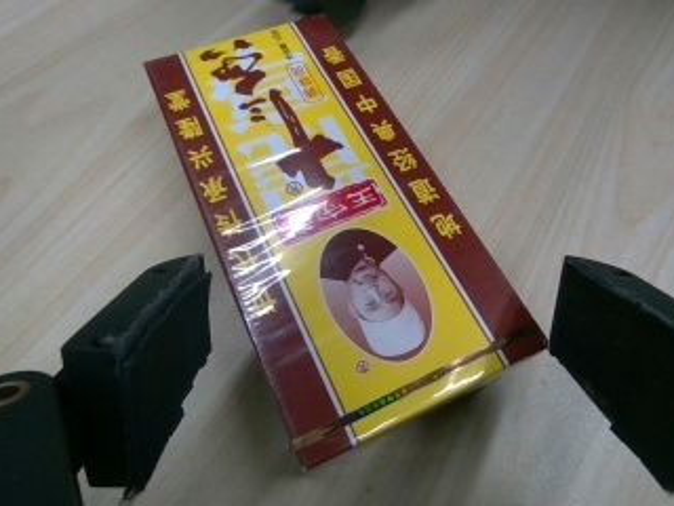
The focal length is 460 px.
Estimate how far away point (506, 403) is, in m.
0.12
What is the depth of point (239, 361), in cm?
12.1
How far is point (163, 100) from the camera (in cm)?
12.8
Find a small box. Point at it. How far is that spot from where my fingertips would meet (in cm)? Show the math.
Where the fingertips would meet: at (380, 283), depth ≈ 11.4 cm
Small box: at (388, 321), depth ≈ 10.3 cm
Forward = object depth − fingertip depth = 10.3 − 11.4 = -1.1 cm
Right of the fingertips ≈ 0.1 cm
Down from the fingertips ≈ 0.8 cm
Total distance = √(forward² + right² + down²) = √((-1.1)² + 0.1² + 0.8²) = 1.4 cm
